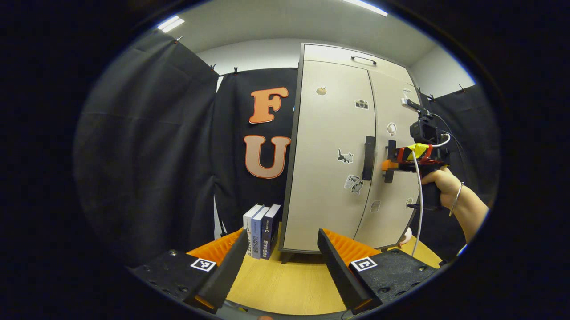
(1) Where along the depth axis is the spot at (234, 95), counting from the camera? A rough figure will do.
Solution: ~0.98 m
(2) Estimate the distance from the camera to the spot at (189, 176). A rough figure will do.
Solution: ~0.77 m
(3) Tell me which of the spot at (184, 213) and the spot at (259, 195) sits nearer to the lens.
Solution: the spot at (184, 213)
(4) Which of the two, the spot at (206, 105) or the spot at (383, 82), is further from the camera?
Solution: the spot at (206, 105)
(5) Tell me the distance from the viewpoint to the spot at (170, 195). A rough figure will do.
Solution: ~0.59 m
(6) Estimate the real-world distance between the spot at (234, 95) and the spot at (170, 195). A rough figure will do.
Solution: ~0.93 m
